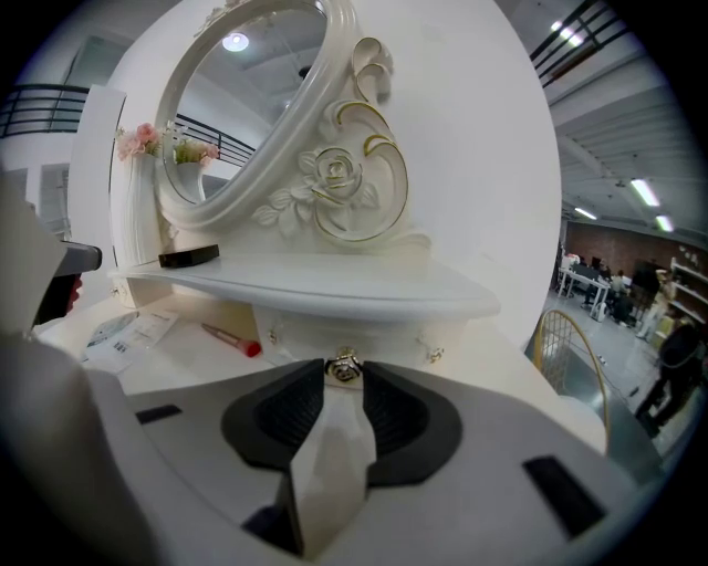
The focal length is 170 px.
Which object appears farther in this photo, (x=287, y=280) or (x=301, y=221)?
(x=301, y=221)

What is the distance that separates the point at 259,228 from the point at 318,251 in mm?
100

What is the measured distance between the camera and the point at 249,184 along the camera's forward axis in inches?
7.53

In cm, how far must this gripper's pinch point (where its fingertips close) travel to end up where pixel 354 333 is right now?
2.2

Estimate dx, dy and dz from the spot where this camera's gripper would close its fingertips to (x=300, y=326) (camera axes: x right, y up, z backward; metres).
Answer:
(-0.029, 0.019, -0.015)

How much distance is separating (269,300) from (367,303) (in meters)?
0.055

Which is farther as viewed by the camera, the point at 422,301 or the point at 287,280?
the point at 287,280

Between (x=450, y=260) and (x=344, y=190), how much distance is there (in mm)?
161

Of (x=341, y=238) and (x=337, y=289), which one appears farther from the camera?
(x=341, y=238)

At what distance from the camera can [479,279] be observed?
8.05 inches

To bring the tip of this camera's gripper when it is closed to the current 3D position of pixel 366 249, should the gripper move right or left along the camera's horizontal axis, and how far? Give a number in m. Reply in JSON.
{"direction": "right", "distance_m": 0.031}

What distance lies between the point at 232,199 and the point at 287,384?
0.841 ft

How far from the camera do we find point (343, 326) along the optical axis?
0.371 ft

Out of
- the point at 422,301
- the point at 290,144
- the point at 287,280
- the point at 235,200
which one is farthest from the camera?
the point at 235,200

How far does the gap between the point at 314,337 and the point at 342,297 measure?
0.059 meters

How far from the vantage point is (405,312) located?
78mm

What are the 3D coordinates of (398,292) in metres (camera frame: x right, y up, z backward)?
(0.028, -0.006, -0.090)

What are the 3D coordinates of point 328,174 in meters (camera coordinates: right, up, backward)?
(-0.022, 0.123, -0.170)

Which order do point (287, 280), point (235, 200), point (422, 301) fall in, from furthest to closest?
point (235, 200), point (287, 280), point (422, 301)

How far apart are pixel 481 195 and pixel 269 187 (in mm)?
288

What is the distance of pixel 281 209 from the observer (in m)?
0.211

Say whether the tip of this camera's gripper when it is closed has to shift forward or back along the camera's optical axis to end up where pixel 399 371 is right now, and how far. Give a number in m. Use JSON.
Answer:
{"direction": "back", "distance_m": 0.023}

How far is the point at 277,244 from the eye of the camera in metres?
0.231

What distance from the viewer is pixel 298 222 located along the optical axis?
21.3cm

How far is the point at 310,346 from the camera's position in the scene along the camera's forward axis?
128mm

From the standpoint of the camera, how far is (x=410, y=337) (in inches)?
4.46

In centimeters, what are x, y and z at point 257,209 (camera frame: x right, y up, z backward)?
(-13.2, 10.7, -21.6)
